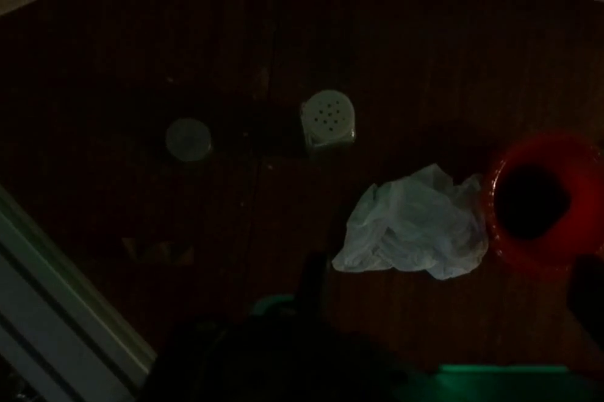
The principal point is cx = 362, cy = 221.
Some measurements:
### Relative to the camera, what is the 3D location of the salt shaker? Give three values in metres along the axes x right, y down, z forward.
(-0.027, -0.084, 0.361)

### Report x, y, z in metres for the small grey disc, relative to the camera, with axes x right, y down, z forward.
(-0.171, -0.080, 0.438)

